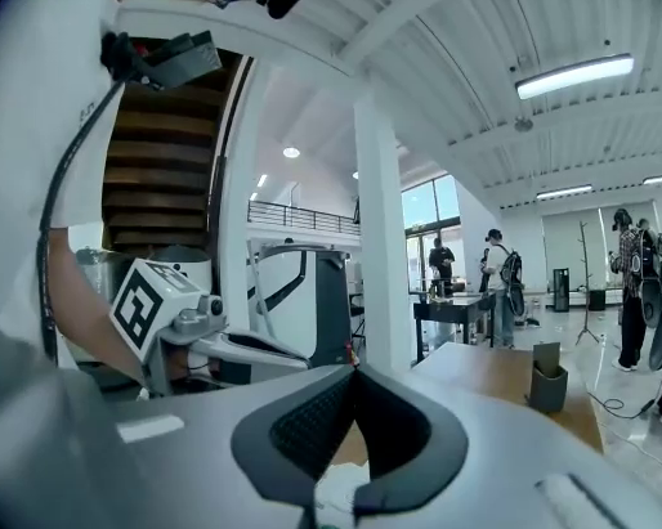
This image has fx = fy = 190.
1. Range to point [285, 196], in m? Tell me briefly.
Approximately 7.02 m.
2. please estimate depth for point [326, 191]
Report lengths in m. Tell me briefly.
About 7.26 m.
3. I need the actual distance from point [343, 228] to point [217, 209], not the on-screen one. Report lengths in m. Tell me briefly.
I'd say 5.89 m.
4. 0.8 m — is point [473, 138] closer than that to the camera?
no
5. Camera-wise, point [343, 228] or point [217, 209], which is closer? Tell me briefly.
Point [217, 209] is closest.
